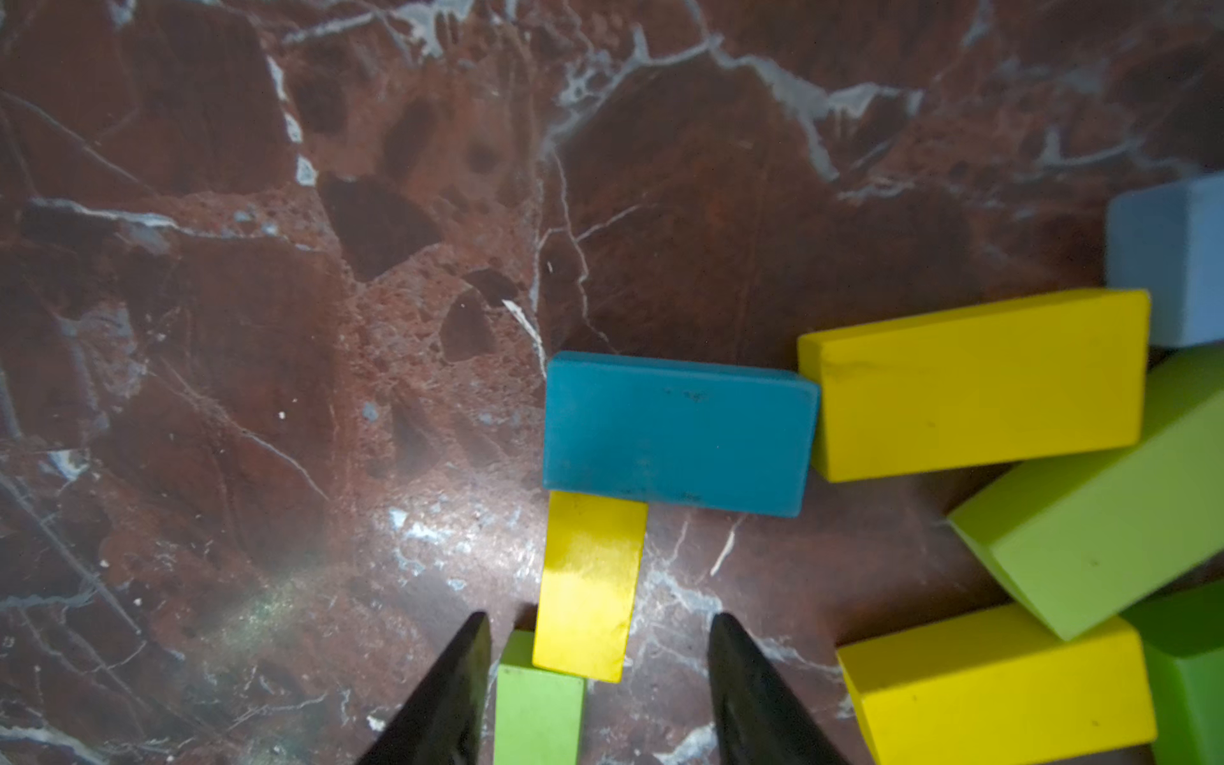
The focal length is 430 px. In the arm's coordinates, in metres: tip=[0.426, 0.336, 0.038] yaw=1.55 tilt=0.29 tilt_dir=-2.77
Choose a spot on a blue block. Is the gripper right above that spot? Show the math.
Blue block: pixel (656, 431)
Where the gripper would land: (607, 584)
Gap right in the picture ~ 0.011 m
Gap up in the picture ~ 0.040 m
Picture right, in the arm's axes = (cos(yaw), sin(yaw)) = (cos(1.55), sin(1.55)) = (0.021, 1.000)
Picture up, in the arm's axes = (-sin(yaw), cos(yaw)) = (-1.000, 0.021)
Move = gap right * picture right + gap up * picture up = 0.011 * (0.021, 1.000) + 0.040 * (-1.000, 0.021) = (-0.040, 0.012) m
Goal = tip + move = (0.426, 0.336) + (-0.040, 0.012) = (0.386, 0.348) m
Length of the move = sqrt((-0.040)**2 + 0.012**2) = 0.042 m
Lined up (within 0.02 m)? 0.042 >= 0.02, so no
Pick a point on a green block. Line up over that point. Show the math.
Green block: pixel (1085, 530)
Where the gripper would land: (607, 584)
Gap right in the picture ~ 0.104 m
Gap up in the picture ~ 0.023 m
Picture right, in the arm's axes = (cos(yaw), sin(yaw)) = (cos(1.55), sin(1.55)) = (0.021, 1.000)
Picture up, in the arm's axes = (-sin(yaw), cos(yaw)) = (-1.000, 0.021)
Move = gap right * picture right + gap up * picture up = 0.104 * (0.021, 1.000) + 0.023 * (-1.000, 0.021) = (-0.021, 0.104) m
Goal = tip + move = (0.426, 0.336) + (-0.021, 0.104) = (0.405, 0.440) m
Length of the move = sqrt((-0.021)**2 + 0.104**2) = 0.106 m
Lined up to begin with (within 0.02 m)? 0.106 >= 0.02, so no
